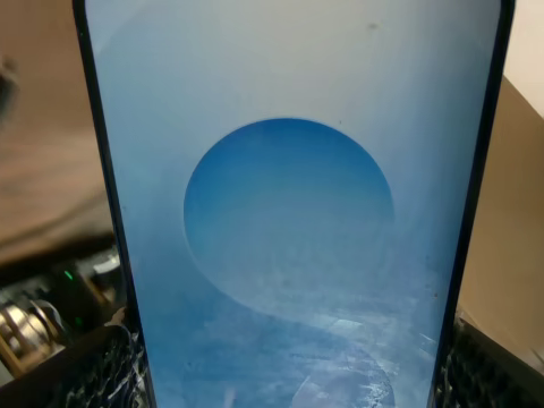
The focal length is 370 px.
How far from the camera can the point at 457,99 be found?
69 millimetres

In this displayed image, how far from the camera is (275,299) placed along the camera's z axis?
87mm

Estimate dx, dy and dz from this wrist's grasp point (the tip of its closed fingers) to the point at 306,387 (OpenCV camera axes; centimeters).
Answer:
(0.4, 1.4, 0.1)

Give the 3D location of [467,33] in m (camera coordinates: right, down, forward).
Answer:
(0.036, -0.031, 0.065)

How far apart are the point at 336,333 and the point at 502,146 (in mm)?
902

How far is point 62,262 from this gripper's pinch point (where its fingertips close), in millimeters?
540

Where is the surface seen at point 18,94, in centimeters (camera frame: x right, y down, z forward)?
(-16.3, -7.1, 24.7)

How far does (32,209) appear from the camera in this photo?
38.0 centimetres

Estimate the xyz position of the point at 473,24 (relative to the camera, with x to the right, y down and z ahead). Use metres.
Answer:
(0.037, -0.033, 0.064)

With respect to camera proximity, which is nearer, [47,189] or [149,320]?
[149,320]

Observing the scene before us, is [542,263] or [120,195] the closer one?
[120,195]

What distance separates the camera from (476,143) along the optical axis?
72mm

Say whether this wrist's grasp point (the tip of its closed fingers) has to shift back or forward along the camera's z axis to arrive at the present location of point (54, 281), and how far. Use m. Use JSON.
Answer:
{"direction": "forward", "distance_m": 0.431}

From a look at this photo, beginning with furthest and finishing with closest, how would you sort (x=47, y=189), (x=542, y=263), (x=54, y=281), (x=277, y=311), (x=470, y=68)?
(x=542, y=263), (x=54, y=281), (x=47, y=189), (x=277, y=311), (x=470, y=68)

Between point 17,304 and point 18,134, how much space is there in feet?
1.10

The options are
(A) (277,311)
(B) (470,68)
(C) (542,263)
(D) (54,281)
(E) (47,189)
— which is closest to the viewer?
(B) (470,68)

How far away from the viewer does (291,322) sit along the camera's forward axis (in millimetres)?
89

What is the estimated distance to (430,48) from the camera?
0.218 feet

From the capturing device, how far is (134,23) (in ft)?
0.23

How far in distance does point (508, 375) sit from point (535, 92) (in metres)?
0.89

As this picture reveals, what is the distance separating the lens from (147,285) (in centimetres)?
8.8

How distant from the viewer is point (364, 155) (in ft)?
0.24

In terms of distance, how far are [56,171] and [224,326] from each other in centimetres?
32.8

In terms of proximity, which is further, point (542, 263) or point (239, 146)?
point (542, 263)

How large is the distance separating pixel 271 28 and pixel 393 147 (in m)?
0.03

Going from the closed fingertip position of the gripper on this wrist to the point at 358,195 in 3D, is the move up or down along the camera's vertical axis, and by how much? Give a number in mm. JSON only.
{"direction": "up", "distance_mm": 36}

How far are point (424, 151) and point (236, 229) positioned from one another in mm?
43
